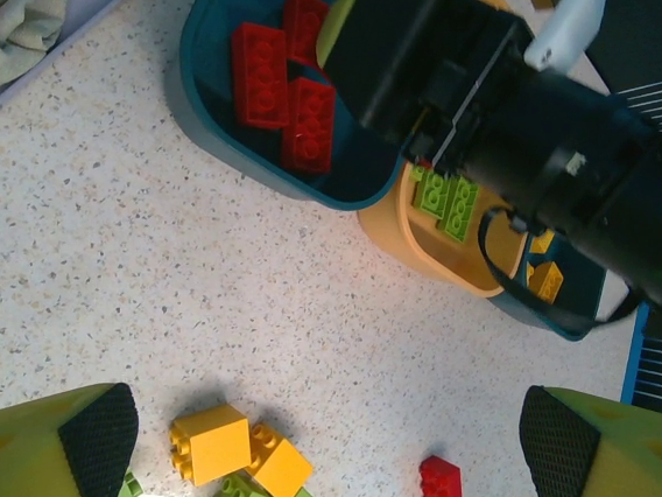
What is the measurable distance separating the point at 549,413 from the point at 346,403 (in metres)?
0.314

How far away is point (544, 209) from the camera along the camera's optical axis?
179mm

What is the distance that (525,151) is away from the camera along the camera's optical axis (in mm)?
175

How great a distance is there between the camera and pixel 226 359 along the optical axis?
1.031 feet

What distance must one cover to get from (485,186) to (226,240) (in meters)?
0.181

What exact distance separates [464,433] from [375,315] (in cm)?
18.5

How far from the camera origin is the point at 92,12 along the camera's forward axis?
0.255 meters

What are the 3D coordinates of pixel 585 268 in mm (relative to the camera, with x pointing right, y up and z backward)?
(297, -24, -532)

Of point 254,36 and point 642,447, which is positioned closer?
point 642,447

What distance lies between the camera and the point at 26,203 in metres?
0.241

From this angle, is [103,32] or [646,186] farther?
[103,32]

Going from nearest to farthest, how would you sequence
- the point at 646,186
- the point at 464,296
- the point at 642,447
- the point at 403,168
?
the point at 642,447 < the point at 646,186 < the point at 403,168 < the point at 464,296

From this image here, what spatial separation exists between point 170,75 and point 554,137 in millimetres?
227

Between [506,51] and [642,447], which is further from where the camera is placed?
[506,51]

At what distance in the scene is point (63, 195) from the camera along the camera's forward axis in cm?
25.1

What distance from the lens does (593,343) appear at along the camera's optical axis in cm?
65.4

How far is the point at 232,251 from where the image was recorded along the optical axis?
0.315 m

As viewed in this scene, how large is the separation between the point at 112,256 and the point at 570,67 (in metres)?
0.257

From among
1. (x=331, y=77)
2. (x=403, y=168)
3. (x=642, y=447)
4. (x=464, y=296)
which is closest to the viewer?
(x=642, y=447)

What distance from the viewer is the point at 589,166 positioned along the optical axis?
165mm

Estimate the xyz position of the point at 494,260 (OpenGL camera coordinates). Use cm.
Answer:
(15.2, -1.1, -42.3)

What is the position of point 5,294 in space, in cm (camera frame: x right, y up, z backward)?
(-17.4, -2.5, -23.6)

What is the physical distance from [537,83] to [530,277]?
1.300 feet
